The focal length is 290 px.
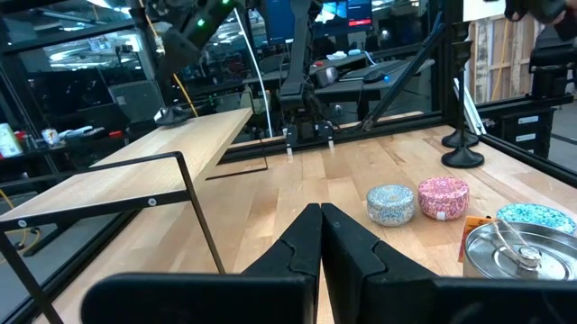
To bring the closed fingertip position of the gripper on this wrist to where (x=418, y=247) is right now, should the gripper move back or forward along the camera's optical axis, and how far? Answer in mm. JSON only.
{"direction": "forward", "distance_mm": 239}

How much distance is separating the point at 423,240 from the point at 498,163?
26.1cm

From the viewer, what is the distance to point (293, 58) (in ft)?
2.381

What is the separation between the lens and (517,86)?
3.208m

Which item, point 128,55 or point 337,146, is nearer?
point 337,146

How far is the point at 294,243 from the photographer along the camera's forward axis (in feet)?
0.237

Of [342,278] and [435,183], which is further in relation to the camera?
[435,183]

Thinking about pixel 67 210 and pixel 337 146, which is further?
pixel 337 146

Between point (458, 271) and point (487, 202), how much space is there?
0.153m

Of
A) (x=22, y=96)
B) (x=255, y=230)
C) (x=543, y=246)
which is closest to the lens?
(x=543, y=246)

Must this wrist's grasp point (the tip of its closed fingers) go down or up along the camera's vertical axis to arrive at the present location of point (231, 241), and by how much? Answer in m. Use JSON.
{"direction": "down", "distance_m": 0.096}

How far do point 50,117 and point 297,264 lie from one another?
364.1cm

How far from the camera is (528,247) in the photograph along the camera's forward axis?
197mm

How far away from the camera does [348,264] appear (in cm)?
6.9

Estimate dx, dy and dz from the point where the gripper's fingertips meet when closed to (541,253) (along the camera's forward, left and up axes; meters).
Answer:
(0.090, -0.163, -0.042)

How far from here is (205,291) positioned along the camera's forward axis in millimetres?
35

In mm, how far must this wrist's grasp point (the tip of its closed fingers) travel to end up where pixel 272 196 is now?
443

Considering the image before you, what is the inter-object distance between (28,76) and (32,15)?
615 mm

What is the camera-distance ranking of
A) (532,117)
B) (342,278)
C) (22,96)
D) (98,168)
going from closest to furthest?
(342,278), (98,168), (532,117), (22,96)

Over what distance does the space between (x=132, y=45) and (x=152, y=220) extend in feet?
9.812

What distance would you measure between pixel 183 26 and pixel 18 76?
129.38 inches

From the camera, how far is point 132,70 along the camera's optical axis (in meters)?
2.922

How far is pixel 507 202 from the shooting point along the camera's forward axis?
15.48 inches

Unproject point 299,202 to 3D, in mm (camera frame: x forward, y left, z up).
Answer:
(505, -15, -66)

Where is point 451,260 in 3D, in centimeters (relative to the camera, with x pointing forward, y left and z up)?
(31.8, -17.6, -10.5)

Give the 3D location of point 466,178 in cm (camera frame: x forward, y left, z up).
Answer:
(47.2, -28.6, -2.2)

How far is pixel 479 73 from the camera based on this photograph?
3.297 metres
